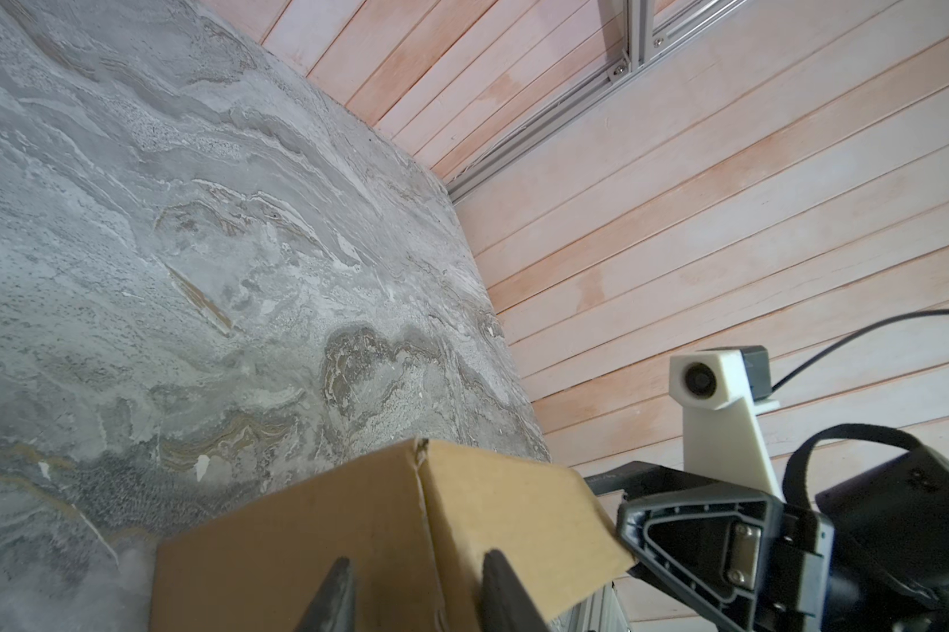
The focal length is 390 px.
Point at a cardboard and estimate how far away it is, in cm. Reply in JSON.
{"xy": [422, 505], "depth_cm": 9.9}
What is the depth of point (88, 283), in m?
0.19
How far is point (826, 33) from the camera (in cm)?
54.8
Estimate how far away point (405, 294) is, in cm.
45.9
